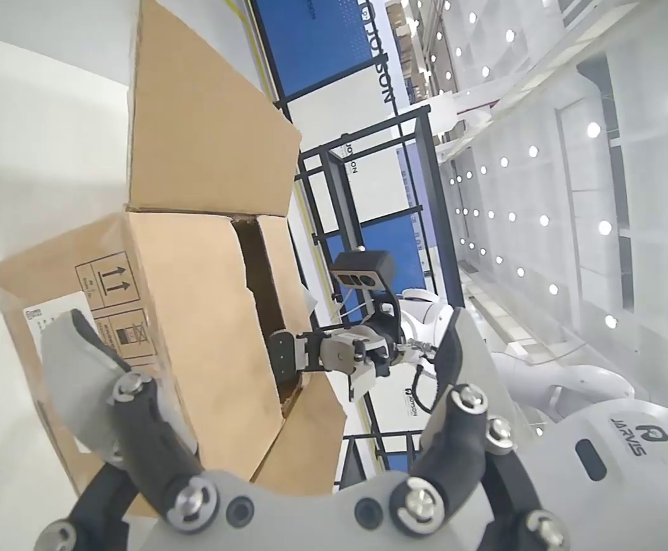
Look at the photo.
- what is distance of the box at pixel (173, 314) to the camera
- 0.19 m
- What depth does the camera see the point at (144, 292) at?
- 0.18 m
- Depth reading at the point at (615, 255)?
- 4.31 m
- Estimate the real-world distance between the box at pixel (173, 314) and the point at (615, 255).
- 5.76 m
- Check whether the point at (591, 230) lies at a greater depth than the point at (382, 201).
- yes
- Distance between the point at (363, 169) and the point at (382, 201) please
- 0.37 m
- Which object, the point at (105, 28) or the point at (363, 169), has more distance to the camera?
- the point at (363, 169)
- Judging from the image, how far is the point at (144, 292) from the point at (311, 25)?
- 3.56 m
